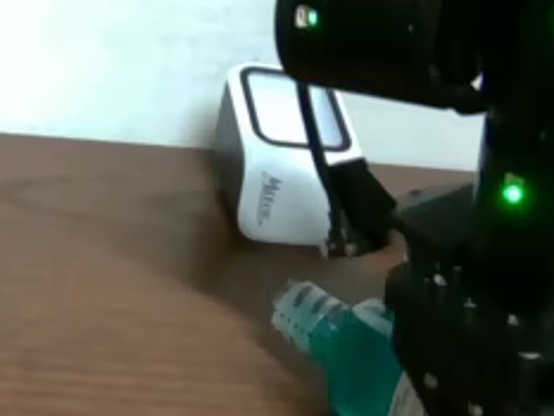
Input: the depth at pixel <177, 89>?
A) 0.241 m
B) 0.150 m
C) 0.387 m
D) 0.622 m
Output: D)
Input: Quick check: how far is pixel <441, 89> from pixel <36, 15>?
A) 0.390 m
B) 0.039 m
C) 0.084 m
D) 0.181 m
Output: A)
Input: What's the distance to pixel <127, 219> from the camera position?
A) 0.515 m
B) 0.138 m
C) 0.266 m
Output: A)
Input: What's the depth of pixel <103, 231> in this frame?
A) 0.084 m
B) 0.151 m
C) 0.494 m
D) 0.273 m
Output: C)
Input: What's the depth to pixel <186, 272>?
A) 0.477 m
B) 0.724 m
Output: A)
Input: Pixel <36, 15> is it farther from camera than pixel <441, 89>?
A) Yes
B) No
Output: A)
Input: what depth is pixel <193, 350> at
A) 0.407 m
B) 0.631 m
Output: A)
